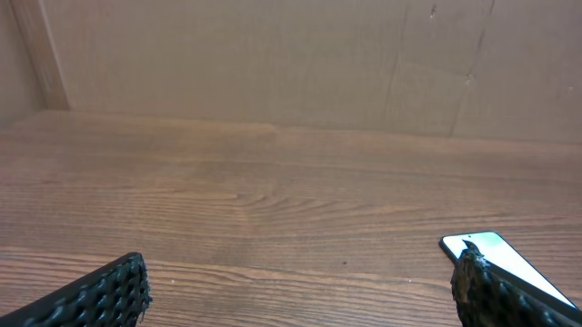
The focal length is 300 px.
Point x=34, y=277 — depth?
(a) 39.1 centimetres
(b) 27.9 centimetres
b
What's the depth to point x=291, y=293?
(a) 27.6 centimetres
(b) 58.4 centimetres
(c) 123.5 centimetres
a
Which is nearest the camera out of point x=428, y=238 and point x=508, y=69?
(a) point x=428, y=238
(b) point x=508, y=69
a
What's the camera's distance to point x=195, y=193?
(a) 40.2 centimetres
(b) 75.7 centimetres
a
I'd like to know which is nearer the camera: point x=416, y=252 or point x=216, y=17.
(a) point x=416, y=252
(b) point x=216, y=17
a
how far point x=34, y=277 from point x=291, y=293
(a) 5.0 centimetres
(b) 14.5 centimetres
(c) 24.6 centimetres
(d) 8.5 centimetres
c
